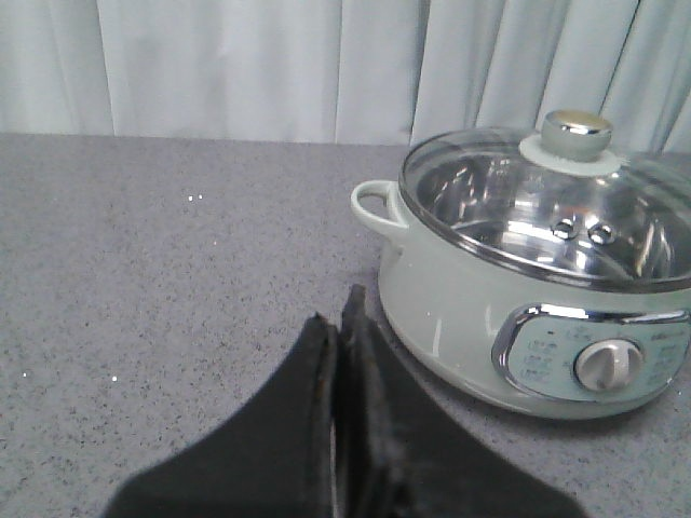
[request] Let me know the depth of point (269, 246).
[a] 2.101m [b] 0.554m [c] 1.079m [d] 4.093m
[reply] b
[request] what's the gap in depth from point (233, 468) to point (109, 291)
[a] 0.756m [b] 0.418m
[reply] b
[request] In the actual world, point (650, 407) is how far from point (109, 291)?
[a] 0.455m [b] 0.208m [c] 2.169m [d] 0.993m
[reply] a
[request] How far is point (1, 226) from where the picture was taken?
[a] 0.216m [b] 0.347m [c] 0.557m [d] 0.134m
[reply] c
